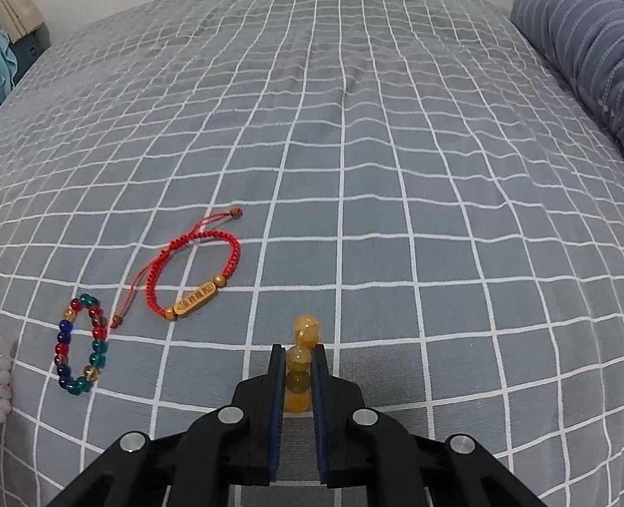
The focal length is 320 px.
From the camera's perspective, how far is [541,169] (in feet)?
0.86

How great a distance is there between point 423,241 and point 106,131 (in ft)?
1.28

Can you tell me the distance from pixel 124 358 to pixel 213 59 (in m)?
0.46

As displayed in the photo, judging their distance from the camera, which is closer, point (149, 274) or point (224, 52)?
point (149, 274)

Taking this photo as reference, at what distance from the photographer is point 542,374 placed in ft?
0.48

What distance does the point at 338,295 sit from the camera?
18.3 cm

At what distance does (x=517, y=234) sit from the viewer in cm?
21.1

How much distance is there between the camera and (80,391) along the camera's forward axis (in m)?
0.14

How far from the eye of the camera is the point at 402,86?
1.147 ft

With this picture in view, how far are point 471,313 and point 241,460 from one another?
6.40 inches

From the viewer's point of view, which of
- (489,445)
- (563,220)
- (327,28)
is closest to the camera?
(489,445)

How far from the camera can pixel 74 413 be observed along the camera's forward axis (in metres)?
0.14

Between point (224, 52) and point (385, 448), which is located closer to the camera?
point (385, 448)

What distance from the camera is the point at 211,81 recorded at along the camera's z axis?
0.37 m

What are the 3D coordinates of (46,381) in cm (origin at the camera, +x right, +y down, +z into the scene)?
(-18.4, 8.5, 14.6)

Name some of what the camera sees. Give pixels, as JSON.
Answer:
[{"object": "multicolour glass bead bracelet", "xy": [81, 344]}, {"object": "red cord bracelet", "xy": [196, 272]}, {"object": "yellow bead bracelet", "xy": [306, 331]}]

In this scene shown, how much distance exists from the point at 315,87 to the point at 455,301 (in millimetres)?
292

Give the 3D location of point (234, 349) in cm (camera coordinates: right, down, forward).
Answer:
(-4.3, 5.3, 16.5)
